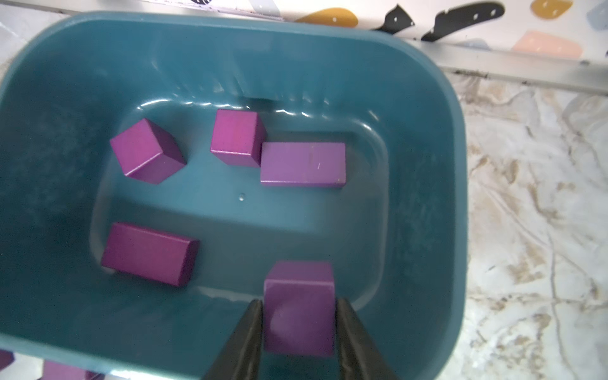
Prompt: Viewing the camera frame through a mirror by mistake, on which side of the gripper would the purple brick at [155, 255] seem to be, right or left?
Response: right

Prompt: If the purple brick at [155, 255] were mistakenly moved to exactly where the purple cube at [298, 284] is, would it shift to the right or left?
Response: right

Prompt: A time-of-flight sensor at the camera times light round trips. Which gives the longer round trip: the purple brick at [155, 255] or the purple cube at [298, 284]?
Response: the purple brick

